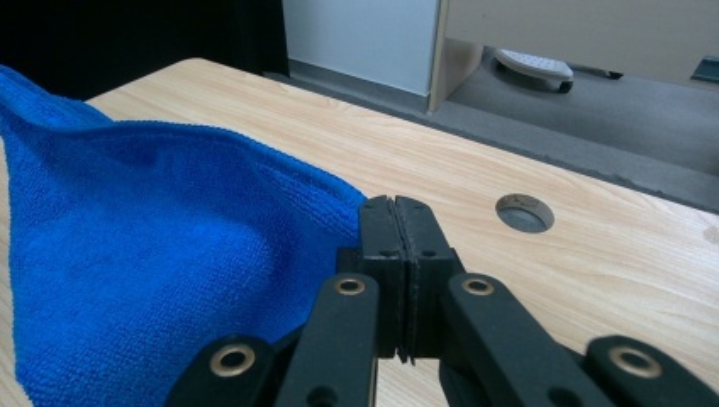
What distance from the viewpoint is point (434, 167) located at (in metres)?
0.375

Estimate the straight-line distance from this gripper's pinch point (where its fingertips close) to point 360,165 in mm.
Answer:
272

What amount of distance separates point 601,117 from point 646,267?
1539 mm

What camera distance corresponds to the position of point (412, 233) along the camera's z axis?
3.53 inches

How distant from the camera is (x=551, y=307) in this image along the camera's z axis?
258mm

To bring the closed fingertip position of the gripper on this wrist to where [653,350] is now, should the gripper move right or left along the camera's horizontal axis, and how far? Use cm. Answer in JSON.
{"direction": "right", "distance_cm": 3.6}

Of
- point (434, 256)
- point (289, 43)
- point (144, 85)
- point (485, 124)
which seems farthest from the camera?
point (289, 43)

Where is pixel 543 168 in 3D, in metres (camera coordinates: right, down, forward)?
(0.187, -0.035, 0.372)

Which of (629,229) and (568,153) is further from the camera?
(568,153)

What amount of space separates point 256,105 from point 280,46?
4.463ft

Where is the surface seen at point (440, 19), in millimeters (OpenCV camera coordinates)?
(300, -677, 1354)

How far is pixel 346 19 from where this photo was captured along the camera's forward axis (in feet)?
5.169

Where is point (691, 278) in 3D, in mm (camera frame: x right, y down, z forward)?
(249, 57, 274)

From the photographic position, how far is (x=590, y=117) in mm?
1537

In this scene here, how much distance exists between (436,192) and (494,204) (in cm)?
5.3

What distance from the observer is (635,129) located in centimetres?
146.9

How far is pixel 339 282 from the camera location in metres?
0.072

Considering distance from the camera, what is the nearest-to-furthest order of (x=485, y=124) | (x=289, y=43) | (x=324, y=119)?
(x=324, y=119)
(x=485, y=124)
(x=289, y=43)

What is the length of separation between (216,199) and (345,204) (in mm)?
66

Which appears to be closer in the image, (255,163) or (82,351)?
(82,351)

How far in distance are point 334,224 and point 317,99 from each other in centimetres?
39.1

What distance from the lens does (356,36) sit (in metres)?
1.595

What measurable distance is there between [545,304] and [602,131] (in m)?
1.509

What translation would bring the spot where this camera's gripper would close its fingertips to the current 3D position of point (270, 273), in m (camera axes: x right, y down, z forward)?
(-0.043, 0.021, 0.029)

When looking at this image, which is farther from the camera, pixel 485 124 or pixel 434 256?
pixel 485 124

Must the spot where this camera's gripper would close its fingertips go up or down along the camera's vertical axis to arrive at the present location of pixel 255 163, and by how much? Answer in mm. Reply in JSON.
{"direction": "up", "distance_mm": 21}

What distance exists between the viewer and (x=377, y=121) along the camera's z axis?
1.451ft
